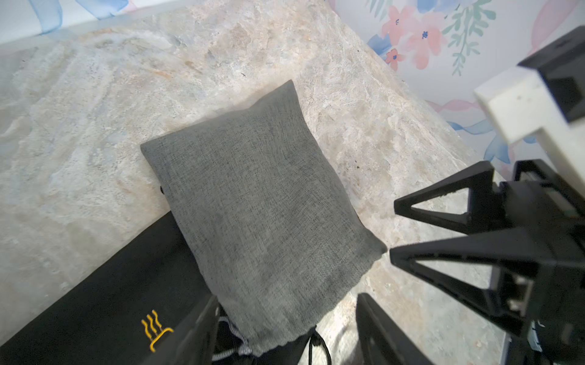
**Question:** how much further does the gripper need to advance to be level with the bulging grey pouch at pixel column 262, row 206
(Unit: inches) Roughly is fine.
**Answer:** 5 in ahead.

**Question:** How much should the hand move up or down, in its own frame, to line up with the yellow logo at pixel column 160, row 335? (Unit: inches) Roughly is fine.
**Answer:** Move the gripper 5 in down.

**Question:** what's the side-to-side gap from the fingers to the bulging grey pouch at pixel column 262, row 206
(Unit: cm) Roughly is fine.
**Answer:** Should be 3 cm to the left.

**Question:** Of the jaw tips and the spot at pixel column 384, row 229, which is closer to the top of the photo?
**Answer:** The spot at pixel column 384, row 229 is nearer the top of the photo than the jaw tips.

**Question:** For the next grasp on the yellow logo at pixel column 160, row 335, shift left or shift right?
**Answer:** Left!

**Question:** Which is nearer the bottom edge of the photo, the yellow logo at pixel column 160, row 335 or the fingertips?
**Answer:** The yellow logo at pixel column 160, row 335 is nearer the bottom of the photo than the fingertips.

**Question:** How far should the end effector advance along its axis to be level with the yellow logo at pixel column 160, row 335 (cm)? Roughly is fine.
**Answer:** Approx. 5 cm.

